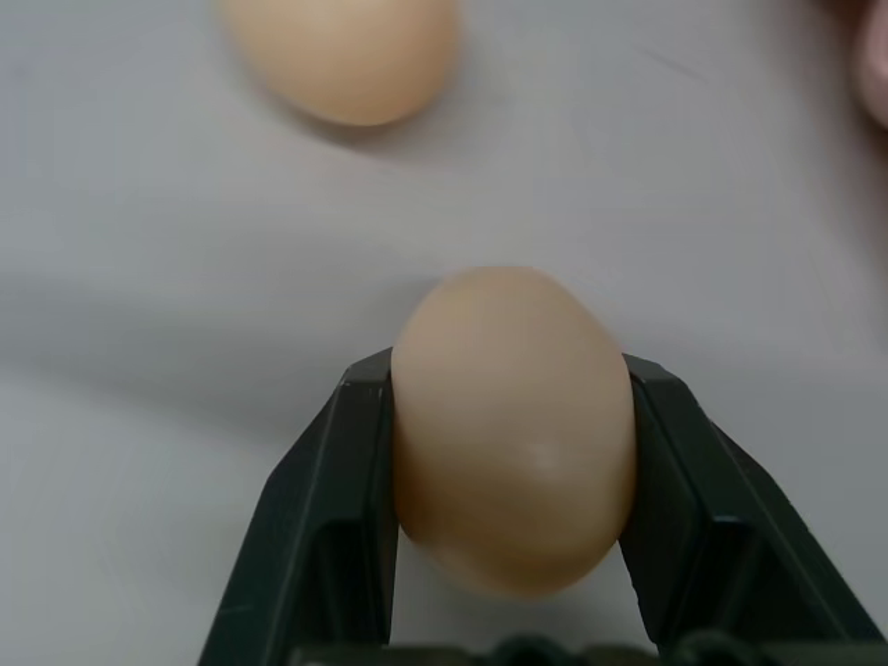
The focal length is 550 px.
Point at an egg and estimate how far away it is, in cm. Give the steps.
Pixel: (353, 61)
Endpoints: (250, 63), (454, 63)
Span in pixels = 454 - 250 = 204 px
Actual span: about 3.7 cm
Distance from the camera = focal length * actual span / span in pixels = 550 * 3.7 / 204 = 10.0 cm
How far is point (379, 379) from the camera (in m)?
0.080
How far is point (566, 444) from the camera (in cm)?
6.9
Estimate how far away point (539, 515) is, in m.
0.068
